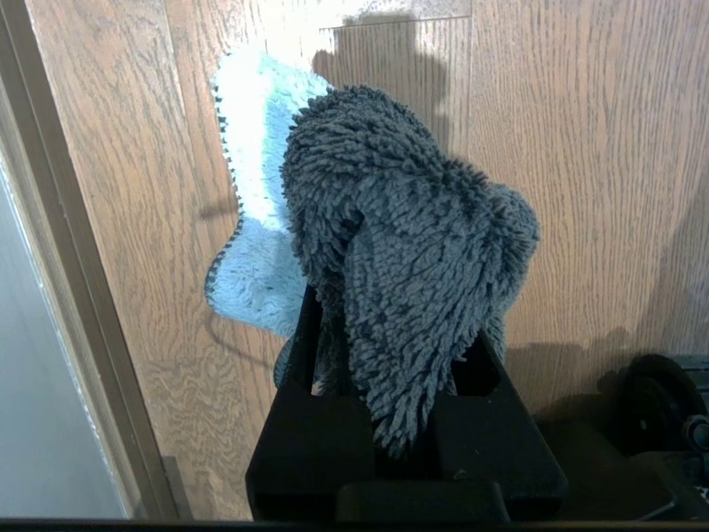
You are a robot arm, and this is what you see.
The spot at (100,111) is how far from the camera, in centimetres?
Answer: 46.6 centimetres
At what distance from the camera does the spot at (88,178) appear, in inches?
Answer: 19.4 inches
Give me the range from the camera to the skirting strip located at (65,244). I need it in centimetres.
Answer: 47.2 centimetres
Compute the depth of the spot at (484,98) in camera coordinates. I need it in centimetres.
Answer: 45.9 centimetres
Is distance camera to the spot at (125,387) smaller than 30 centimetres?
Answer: no
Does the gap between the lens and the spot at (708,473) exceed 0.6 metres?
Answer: no
